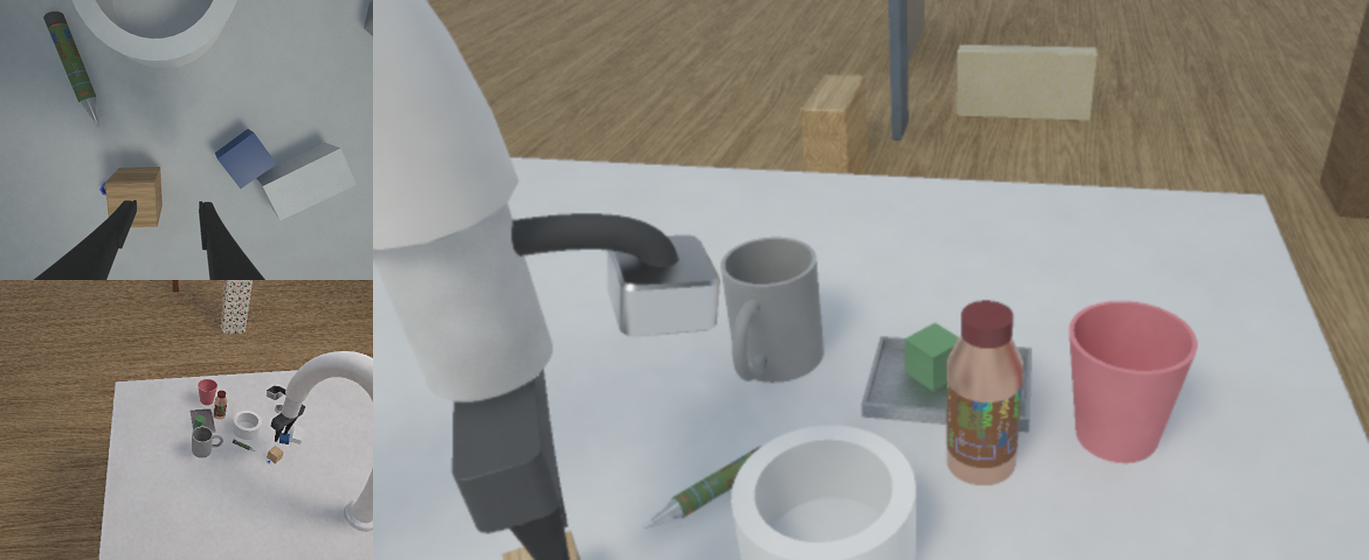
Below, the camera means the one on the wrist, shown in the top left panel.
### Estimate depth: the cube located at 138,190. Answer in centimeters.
About 17.1 centimeters from the camera.

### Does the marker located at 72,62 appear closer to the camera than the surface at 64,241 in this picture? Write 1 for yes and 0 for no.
1

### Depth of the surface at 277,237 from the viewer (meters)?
Estimated at 0.218 meters.

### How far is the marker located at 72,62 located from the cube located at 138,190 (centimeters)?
They're about 10.6 centimeters apart.

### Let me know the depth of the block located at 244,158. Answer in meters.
The block located at 244,158 sits about 0.183 meters away.

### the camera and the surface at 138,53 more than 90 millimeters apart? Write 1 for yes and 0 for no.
1

